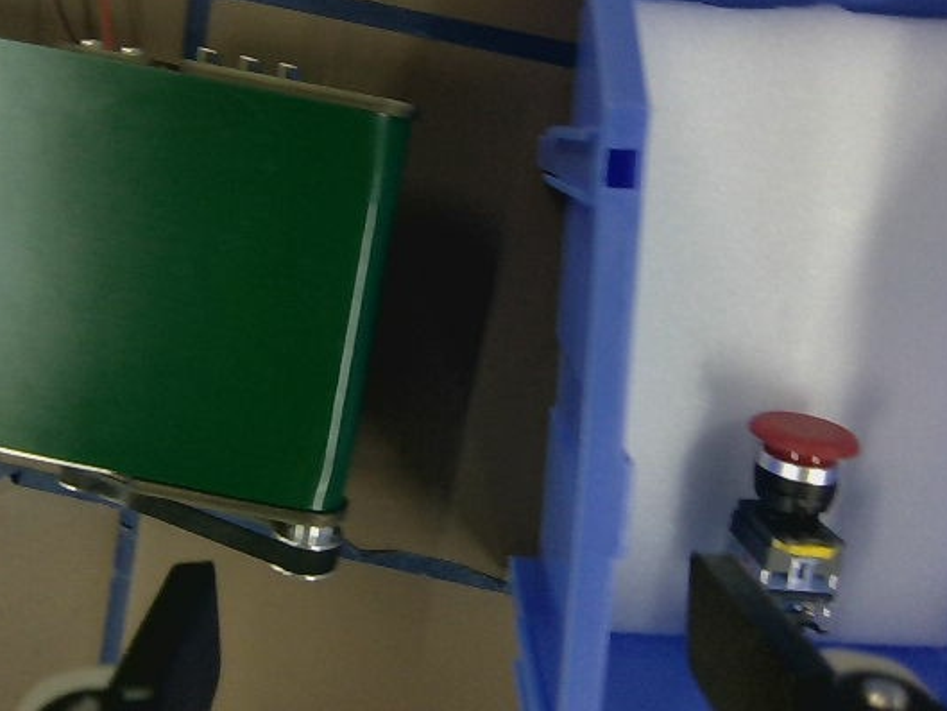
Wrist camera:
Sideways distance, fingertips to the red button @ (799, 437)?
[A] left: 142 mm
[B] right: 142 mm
[B] right: 142 mm
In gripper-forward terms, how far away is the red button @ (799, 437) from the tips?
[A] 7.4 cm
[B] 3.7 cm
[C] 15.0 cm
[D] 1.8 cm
[C] 15.0 cm
